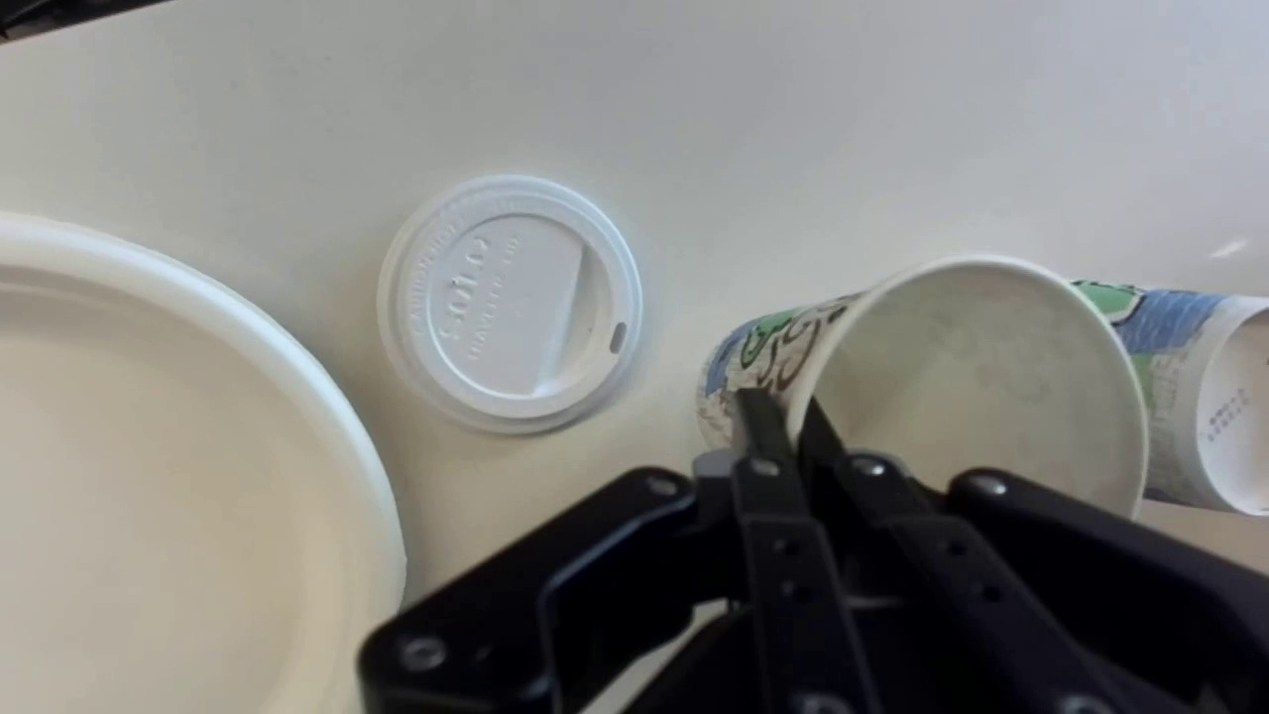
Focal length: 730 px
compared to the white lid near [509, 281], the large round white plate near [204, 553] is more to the left in this shot.
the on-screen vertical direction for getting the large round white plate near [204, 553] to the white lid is up
